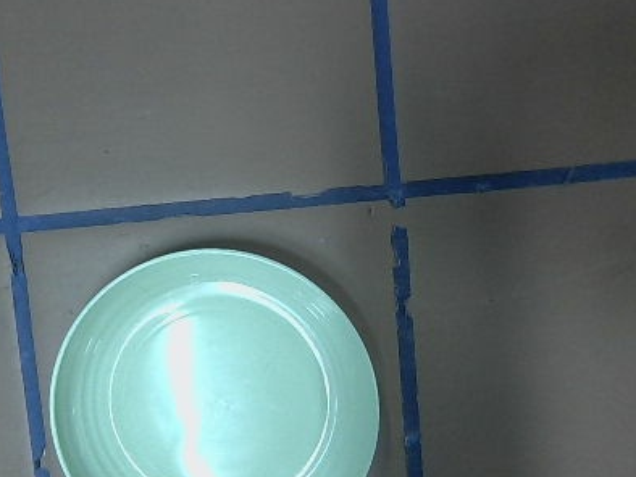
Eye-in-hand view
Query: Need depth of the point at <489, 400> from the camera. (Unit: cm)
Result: It's about 47.9 cm away.
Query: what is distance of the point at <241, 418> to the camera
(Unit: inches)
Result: About 18.6 in.
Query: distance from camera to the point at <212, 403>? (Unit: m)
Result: About 0.470 m.
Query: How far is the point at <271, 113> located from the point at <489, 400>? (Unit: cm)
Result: I get 22.7 cm.
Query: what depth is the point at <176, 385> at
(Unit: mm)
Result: 469 mm or so.
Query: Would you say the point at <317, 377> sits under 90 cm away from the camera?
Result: Yes.
